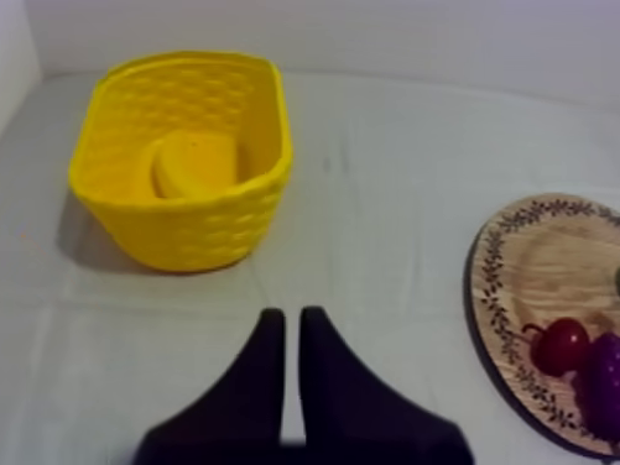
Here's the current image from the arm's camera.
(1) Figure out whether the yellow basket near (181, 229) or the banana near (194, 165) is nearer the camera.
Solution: yellow basket
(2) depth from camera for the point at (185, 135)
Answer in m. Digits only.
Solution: 0.56
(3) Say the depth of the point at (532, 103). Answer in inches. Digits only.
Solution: 28
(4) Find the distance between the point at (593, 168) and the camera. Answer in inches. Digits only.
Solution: 24
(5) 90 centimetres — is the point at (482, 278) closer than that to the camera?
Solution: yes
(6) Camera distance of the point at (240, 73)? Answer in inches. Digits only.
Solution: 20
